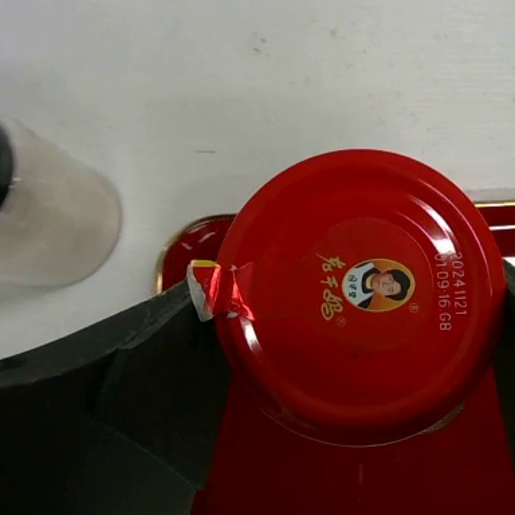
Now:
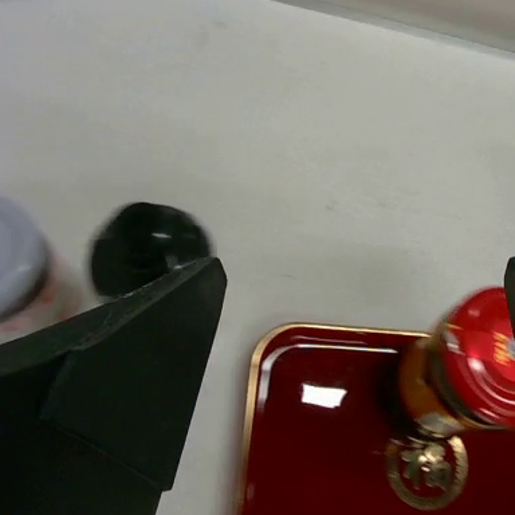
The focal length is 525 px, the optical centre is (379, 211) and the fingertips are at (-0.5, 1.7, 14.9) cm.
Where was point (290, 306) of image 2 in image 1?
[207, 193]
